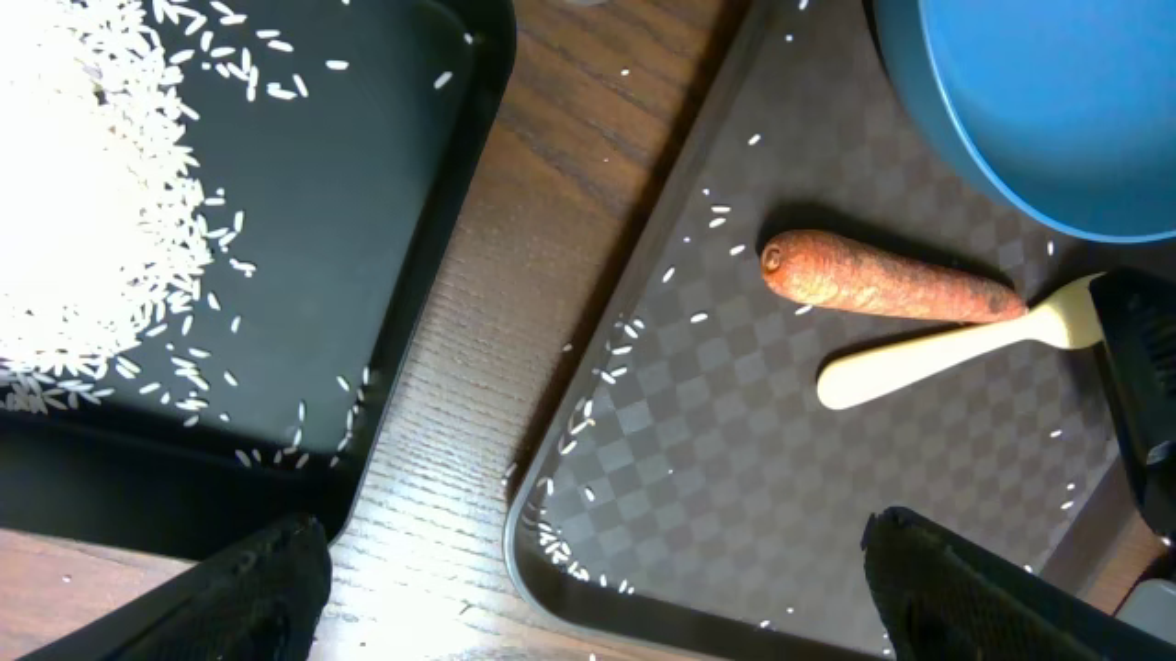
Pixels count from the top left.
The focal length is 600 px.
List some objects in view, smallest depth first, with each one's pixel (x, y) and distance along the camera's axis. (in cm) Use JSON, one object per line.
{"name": "black tray", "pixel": [351, 164], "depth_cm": 18.7}
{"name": "blue bowl", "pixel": [1062, 112], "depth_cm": 23.1}
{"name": "gray baking tray", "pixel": [691, 487], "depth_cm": 24.9}
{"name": "cream plastic spoon", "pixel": [1068, 318], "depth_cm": 25.8}

